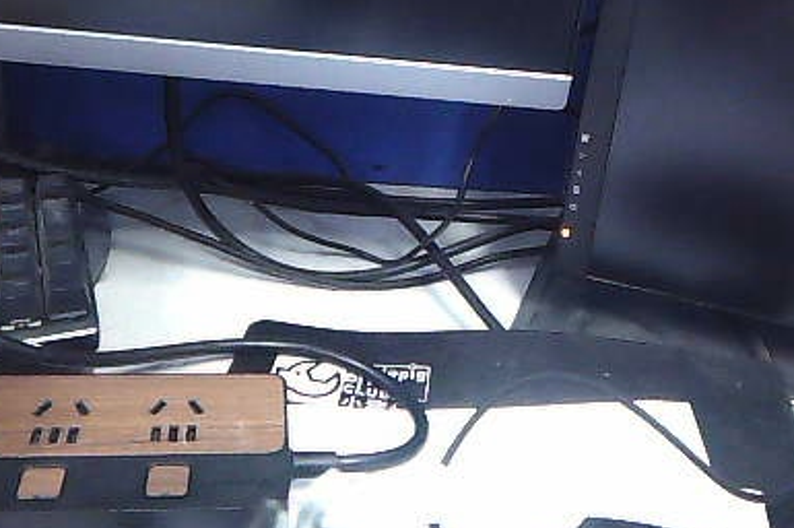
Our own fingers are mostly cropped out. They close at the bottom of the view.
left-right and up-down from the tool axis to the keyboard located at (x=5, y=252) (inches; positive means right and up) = [-6.3, -6.9]
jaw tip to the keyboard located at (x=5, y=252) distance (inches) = 14.0
